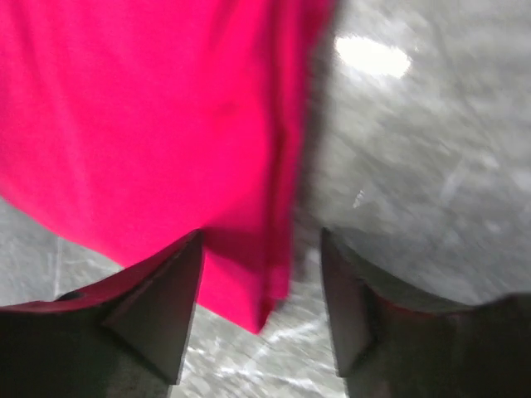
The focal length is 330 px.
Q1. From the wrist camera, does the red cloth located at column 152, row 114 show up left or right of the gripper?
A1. left

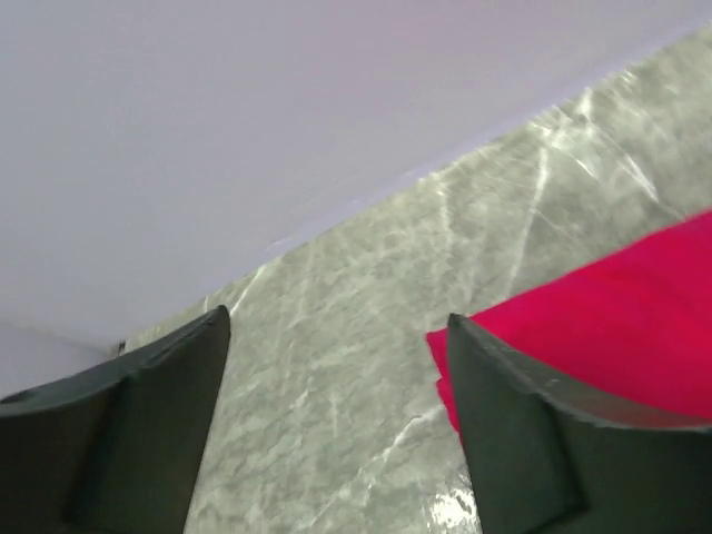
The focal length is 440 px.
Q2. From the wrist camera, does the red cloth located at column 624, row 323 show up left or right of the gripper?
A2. right

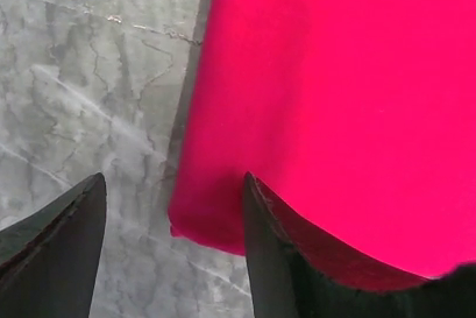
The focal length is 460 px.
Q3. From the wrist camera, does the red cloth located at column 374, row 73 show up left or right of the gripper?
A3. right

